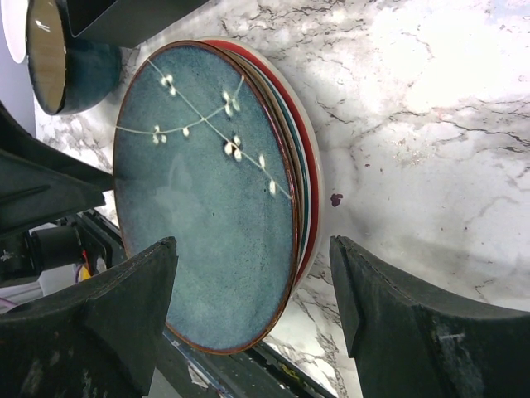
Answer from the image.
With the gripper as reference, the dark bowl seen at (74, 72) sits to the left.
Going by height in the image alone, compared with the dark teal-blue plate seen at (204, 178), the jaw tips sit lower.
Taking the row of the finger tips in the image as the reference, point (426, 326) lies below it.
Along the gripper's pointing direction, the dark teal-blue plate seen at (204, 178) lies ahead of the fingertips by 3 inches.
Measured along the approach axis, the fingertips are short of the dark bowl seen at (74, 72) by 8 inches.
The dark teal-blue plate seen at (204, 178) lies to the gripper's left.
